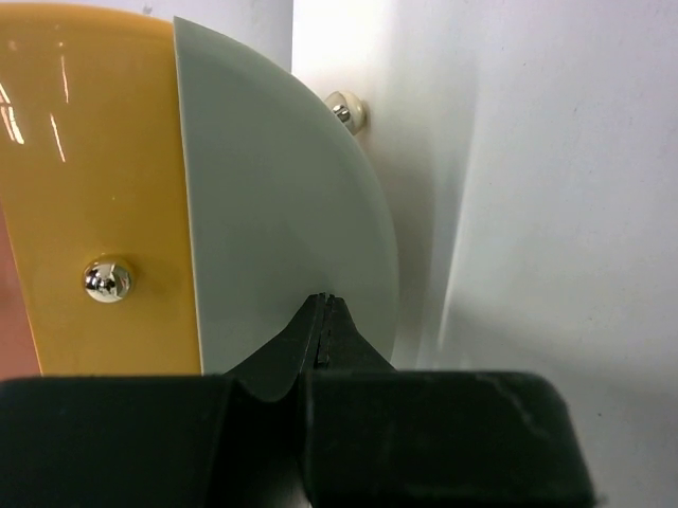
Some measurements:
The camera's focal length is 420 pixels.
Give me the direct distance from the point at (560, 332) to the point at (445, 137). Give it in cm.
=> about 8.7 centimetres
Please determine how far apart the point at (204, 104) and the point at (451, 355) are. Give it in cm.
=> about 13.1 centimetres
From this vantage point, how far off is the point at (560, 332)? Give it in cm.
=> about 11.6 centimetres
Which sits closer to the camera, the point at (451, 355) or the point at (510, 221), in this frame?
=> the point at (510, 221)
